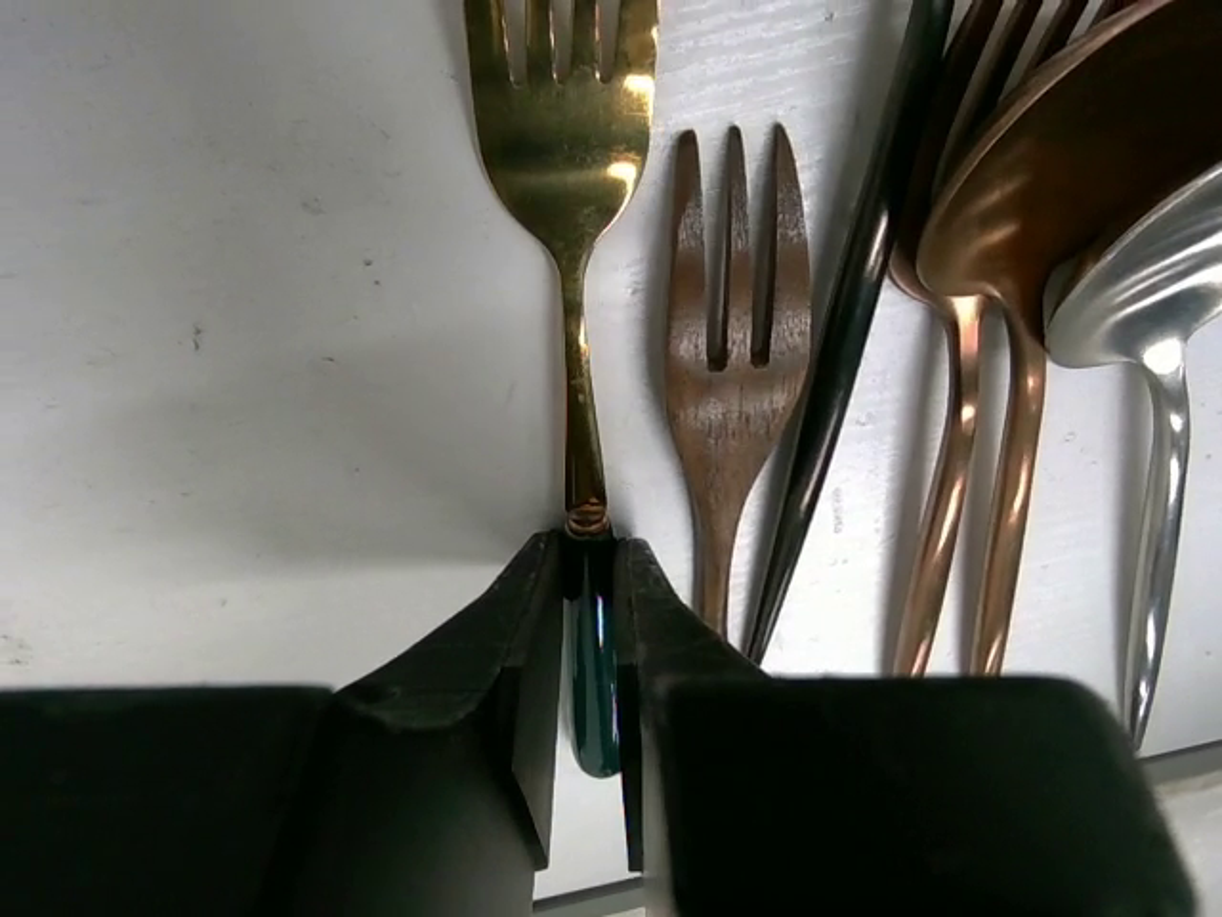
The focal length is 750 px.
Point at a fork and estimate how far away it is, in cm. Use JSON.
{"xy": [736, 344], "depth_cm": 12.2}
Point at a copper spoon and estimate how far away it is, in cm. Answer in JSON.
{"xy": [1110, 125], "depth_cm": 9.9}
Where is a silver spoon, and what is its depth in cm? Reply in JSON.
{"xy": [1152, 291], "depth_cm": 11.3}
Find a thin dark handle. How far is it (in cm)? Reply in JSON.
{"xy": [871, 237], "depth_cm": 11.5}
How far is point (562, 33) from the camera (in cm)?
9.4
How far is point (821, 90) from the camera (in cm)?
10.4
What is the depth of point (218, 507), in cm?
13.3
